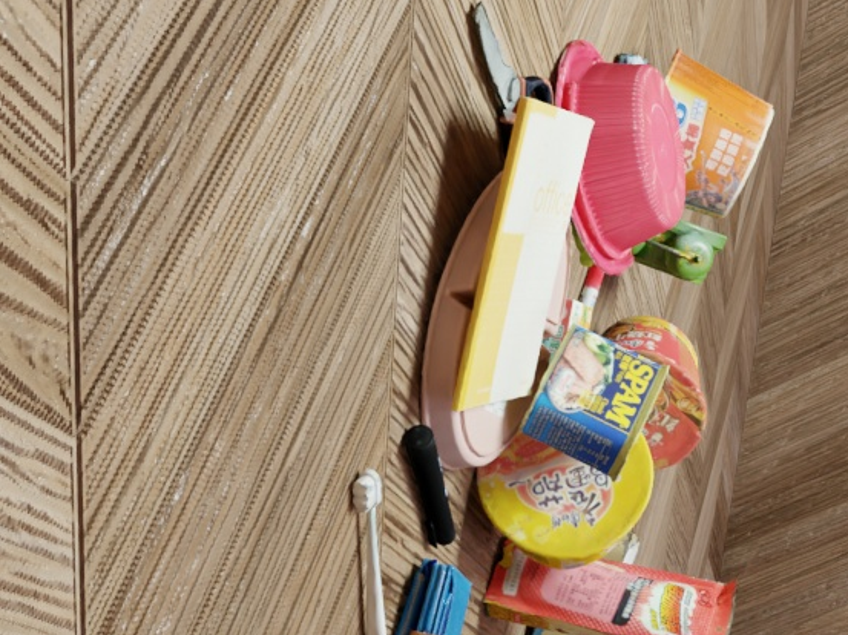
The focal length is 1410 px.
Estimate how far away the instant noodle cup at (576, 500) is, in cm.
114.7
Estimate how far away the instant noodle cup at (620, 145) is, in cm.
116.1
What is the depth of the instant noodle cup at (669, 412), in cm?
141.1
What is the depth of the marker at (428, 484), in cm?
96.5
